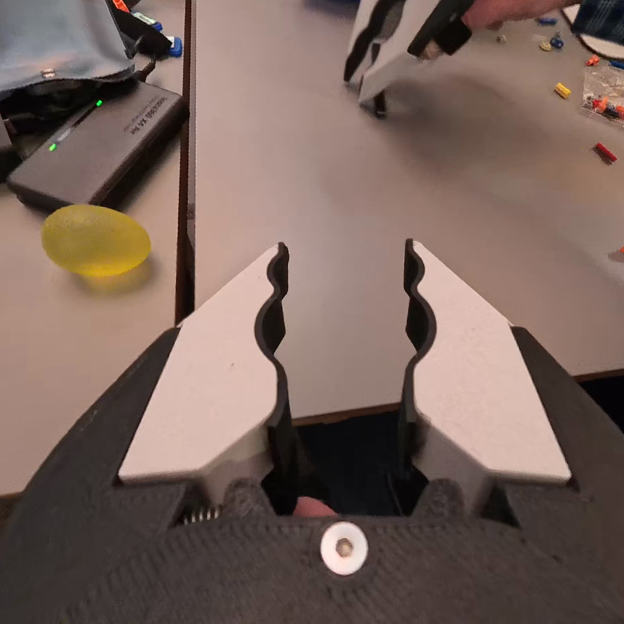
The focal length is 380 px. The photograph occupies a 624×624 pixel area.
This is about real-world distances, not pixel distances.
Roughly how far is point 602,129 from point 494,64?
0.131 m

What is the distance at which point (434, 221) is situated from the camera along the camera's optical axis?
0.279 metres

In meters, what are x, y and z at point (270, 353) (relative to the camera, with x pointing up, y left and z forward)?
(-0.009, 0.009, 0.089)

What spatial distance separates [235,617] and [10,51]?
0.391 meters

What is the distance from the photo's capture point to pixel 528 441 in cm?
6.5

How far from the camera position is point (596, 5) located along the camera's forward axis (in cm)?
23.1

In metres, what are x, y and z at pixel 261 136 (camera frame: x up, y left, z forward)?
(0.141, 0.039, 0.297)

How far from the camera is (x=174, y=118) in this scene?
11.63 inches

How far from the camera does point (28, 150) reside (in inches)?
11.27

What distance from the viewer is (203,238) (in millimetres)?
255

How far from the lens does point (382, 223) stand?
0.274 meters

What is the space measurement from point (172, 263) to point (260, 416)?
214 millimetres

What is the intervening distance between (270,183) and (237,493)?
250 millimetres

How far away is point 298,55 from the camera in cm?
34.2

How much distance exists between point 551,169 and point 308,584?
14.99 inches

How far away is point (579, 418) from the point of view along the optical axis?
0.221 feet

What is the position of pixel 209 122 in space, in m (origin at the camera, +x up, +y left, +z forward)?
(0.151, 0.080, 0.297)
